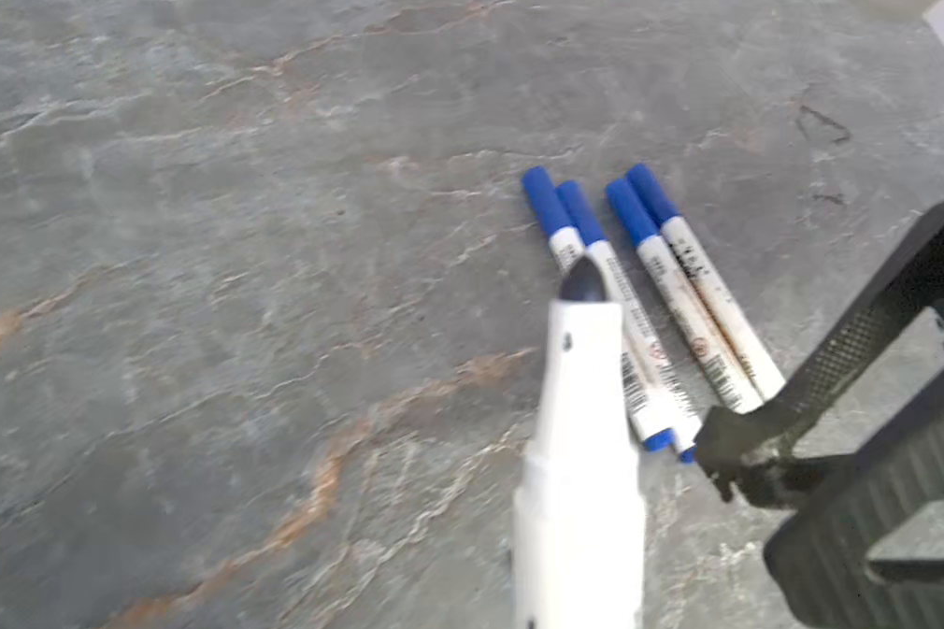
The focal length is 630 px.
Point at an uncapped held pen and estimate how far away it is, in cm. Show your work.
Location: (576, 572)
Opposite edges: (512, 583), (644, 586)
Span in pixels = √((644 − 512)² + (586 − 583)²) = 132 px
Actual span ≈ 1.3 cm
Distance from the camera = focal length × actual span ÷ span in pixels = 630 × 1.3 ÷ 132 = 6.2 cm
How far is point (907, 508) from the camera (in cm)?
9.5
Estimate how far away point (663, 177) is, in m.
0.351
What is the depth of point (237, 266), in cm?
24.0
